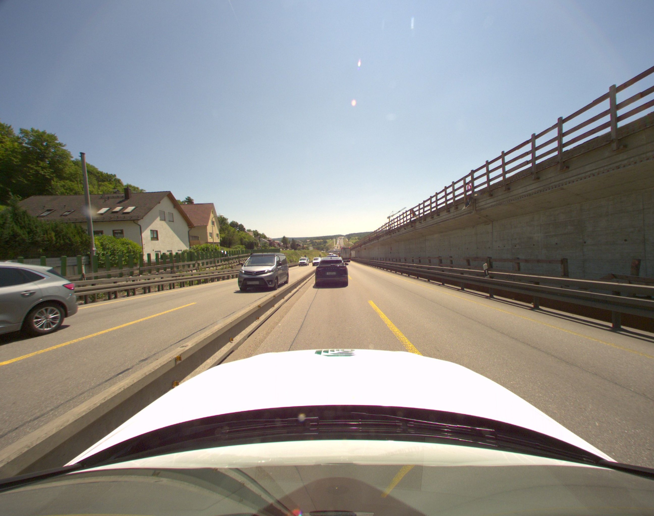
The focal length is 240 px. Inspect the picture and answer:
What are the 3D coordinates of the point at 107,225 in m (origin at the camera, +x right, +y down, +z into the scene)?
(-26.47, -3.57, 28.93)

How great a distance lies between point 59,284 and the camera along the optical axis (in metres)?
5.72

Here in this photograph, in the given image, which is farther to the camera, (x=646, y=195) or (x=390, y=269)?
(x=390, y=269)

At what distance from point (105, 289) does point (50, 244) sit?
15751 mm

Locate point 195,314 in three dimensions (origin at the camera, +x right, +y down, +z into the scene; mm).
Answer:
(-3954, 1679, 7126)

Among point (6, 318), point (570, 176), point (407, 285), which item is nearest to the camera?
point (6, 318)

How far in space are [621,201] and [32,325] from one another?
52.9ft

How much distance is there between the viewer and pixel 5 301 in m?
4.71

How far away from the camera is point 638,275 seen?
6.28 meters

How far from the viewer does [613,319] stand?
230 inches

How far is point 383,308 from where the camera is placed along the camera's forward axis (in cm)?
724

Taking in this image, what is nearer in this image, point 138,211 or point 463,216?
point 463,216

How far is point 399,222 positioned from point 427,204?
317 inches

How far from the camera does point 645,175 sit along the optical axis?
6.80 meters

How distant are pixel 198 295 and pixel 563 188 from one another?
1546cm

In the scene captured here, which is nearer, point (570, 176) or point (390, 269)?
point (570, 176)

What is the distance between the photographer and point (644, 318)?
207 inches

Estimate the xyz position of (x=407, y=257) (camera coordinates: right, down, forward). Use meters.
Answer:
(7.96, 0.12, 25.77)

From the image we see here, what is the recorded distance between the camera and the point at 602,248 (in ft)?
27.7

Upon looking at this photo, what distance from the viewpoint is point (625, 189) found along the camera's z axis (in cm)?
760

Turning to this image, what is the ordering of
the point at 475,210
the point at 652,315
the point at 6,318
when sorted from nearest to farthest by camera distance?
the point at 652,315
the point at 6,318
the point at 475,210

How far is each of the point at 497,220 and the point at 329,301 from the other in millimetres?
11168

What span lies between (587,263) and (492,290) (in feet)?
10.4
